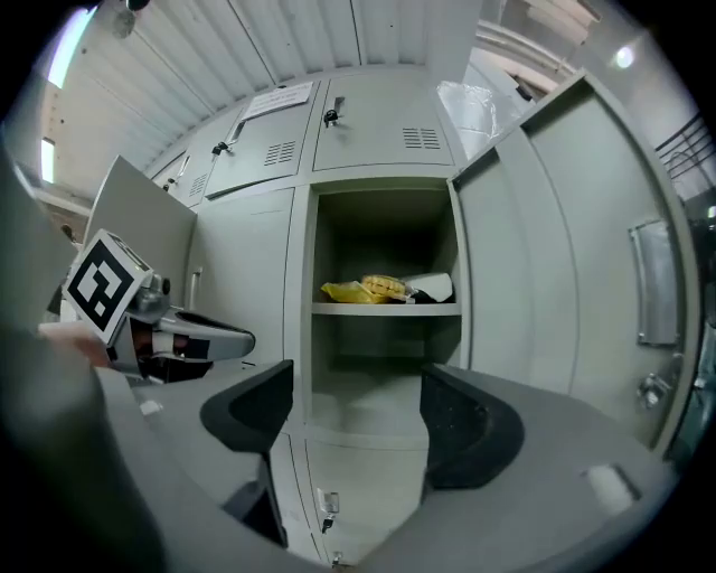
Which of these two is further from the camera: the crinkly yellow packet @ 366,292, the surface at 423,360? The surface at 423,360.
Which of these two is further from the camera: the surface at 476,237, the surface at 215,262? The surface at 215,262.
Give the depth of the surface at 318,409 relative to the camera. About 27.6 cm.
How far away does the surface at 246,325 sit from the point where this was shot? About 25.5 cm.
Need depth of the surface at 386,191 from the camera. About 28.7 cm.
What's the distance to the surface at 347,304 from the camera position? About 29.4 cm.
Say how far the crinkly yellow packet @ 366,292 is from the surface at 215,262. About 30.5 cm.
